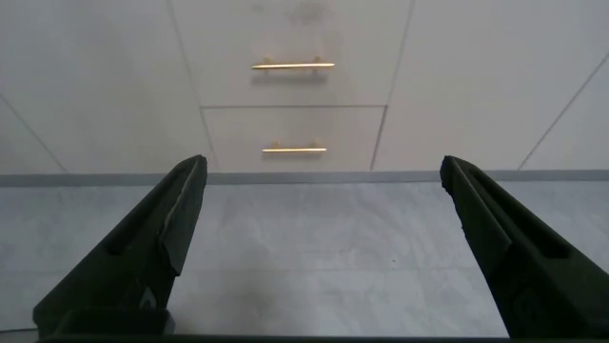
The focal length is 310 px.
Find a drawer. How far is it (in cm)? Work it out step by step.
Location: (339, 129)
Opposite edges: (211, 140), (376, 138)
Span in the image = √((376 - 211)² + (140 - 138)²) = 165 px
Physical span ≈ 37.0 cm
Depth = focal length · physical span / span in the image = 310 · 37.0 / 165 = 69.5 cm
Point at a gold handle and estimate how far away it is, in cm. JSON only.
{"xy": [267, 65], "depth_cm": 54.0}
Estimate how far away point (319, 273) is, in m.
0.71
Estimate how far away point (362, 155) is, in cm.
74.2
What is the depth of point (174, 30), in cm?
52.0
